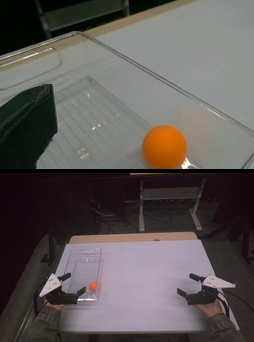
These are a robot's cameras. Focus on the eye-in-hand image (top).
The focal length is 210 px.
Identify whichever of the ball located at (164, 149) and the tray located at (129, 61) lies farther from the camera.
tray

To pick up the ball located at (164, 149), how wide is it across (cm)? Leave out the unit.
4.0

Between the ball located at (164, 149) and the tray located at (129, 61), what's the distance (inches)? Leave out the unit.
3.8

